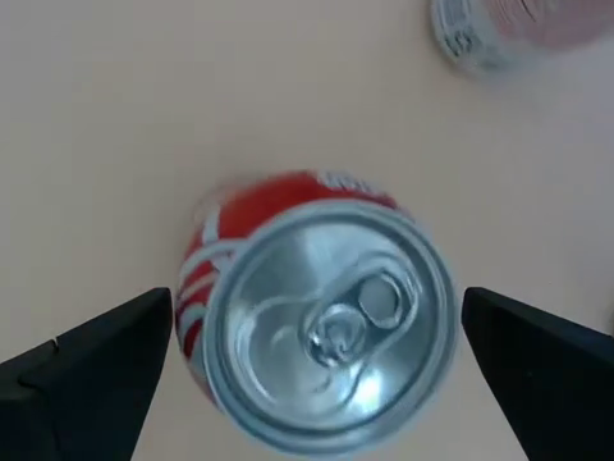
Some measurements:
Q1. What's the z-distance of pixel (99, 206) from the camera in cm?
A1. ~16.7cm

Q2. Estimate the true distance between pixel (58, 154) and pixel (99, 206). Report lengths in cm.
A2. ~2.6cm

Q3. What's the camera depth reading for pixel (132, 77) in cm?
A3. ~16.7cm

